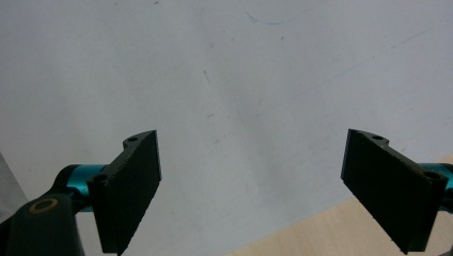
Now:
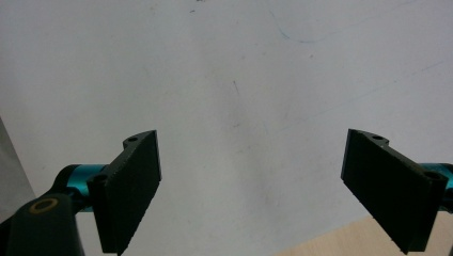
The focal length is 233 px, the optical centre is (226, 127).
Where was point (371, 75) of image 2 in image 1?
[347, 52]
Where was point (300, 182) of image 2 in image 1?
[280, 168]
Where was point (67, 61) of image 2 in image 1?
[40, 65]
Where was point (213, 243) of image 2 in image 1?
[197, 232]
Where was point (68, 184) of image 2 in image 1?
on the gripper
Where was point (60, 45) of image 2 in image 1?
[31, 49]
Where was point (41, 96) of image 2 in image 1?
[19, 101]
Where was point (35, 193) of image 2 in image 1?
[25, 194]
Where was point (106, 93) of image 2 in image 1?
[80, 93]
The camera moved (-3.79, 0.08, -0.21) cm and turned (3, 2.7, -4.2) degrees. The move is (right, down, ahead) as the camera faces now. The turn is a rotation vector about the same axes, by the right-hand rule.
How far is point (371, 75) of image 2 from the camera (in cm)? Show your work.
Same point in image 1: (347, 52)
Lens distortion: small
Without the rotation = (347, 52) rotated by (-3, -2.7, 4.2) degrees = (336, 75)
Shift in x = 336 - 371 = -35 px
Pixels from centre = 336 - 226 = 110 px
Depth = (focal length × move right - pixels from centre × move ahead) / shift = (233 × (-3.79) - 110 × (-0.21)) / (-35) = (-883.07 - (-23.1)) / (-35) = -859.97 / (-35) = 24.6 cm
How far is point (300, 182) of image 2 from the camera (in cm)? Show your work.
Same point in image 1: (280, 168)
Lens distortion: small
Without the rotation = (280, 168) rotated by (-3, -2.7, 4.2) degrees = (265, 184)
Shift in x = 265 - 300 = -35 px
Pixels from centre = 265 - 226 = 39 px
Depth = (focal length × move right - pixels from centre × move ahead) / shift = (233 × (-3.79) - 39 × (-0.21)) / (-35) = (-883.07 - (-8.19)) / (-35) = -874.88 / (-35) = 25.0 cm
